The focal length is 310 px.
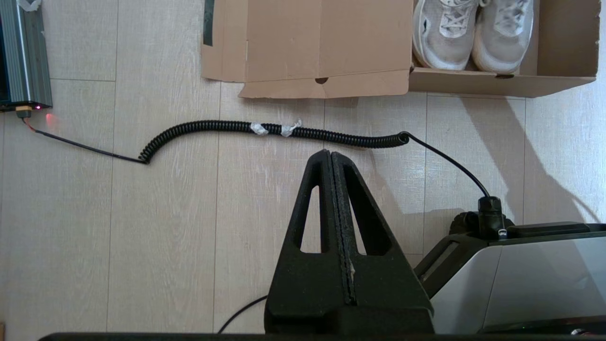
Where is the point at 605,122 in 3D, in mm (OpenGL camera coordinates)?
(624, 102, -628)

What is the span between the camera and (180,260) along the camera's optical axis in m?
0.606

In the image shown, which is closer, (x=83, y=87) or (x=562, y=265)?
(x=562, y=265)

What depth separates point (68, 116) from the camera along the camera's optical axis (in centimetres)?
59.7

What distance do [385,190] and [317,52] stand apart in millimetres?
296

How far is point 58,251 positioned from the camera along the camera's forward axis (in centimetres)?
60.2

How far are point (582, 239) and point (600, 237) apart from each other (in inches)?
0.86

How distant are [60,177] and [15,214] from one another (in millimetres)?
115

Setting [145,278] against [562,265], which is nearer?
[562,265]

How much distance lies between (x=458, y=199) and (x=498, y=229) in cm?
22.7

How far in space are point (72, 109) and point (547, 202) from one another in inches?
38.34

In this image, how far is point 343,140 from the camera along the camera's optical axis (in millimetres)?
592

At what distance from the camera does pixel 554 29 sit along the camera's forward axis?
0.593 metres

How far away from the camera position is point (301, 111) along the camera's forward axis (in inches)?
24.12

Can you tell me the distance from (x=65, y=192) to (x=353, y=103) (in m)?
0.600

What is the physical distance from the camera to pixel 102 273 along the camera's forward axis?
604mm

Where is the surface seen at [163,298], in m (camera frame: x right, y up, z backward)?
(-0.281, -0.250, -0.606)

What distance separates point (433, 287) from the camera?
1.290ft

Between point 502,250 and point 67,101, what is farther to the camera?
point 67,101

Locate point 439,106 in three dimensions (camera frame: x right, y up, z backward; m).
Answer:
(0.275, 0.133, -0.620)

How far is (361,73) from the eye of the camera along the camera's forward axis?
0.524m
